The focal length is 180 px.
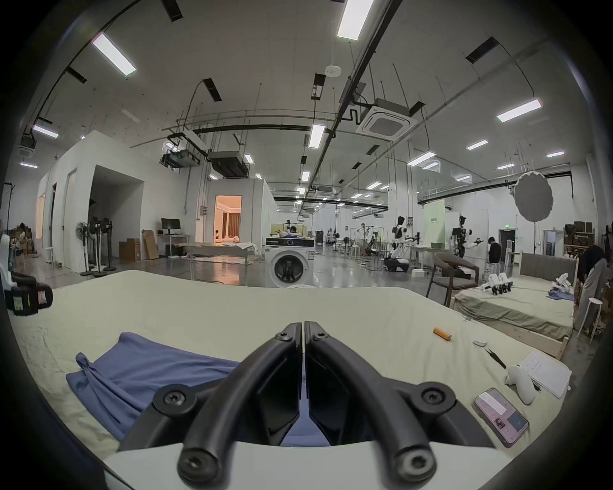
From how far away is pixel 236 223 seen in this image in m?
7.34

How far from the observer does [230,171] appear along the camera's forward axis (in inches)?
234.46

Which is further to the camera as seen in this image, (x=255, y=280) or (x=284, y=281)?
(x=255, y=280)

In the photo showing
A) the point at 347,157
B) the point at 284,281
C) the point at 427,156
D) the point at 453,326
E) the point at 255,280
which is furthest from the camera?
the point at 347,157

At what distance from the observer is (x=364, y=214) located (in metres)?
8.37

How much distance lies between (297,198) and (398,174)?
4.74m

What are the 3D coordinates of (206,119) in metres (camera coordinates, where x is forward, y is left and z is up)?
(5.033, 3.780, 4.726)

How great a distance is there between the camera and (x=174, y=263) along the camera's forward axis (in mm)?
4105

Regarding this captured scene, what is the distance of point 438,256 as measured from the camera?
6.457 feet

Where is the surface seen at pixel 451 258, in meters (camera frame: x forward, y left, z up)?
(1.946, -1.951, -0.173)

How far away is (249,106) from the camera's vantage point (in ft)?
15.90

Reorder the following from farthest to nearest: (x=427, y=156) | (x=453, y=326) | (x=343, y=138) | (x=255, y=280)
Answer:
(x=343, y=138)
(x=427, y=156)
(x=255, y=280)
(x=453, y=326)

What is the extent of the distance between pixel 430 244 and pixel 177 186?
29.490ft

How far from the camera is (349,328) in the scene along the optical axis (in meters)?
0.58

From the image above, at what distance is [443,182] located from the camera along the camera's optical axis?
332.94 inches

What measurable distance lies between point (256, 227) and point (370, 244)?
4.98 m

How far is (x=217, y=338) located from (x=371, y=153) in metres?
9.72

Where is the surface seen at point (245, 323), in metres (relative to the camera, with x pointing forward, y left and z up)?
(0.572, 0.212, -0.271)

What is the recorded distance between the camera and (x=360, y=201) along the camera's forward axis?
8803 millimetres

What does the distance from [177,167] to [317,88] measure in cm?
568.7

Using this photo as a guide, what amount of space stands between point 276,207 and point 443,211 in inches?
270.17

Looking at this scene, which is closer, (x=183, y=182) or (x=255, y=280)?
(x=255, y=280)

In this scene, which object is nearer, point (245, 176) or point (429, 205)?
point (429, 205)
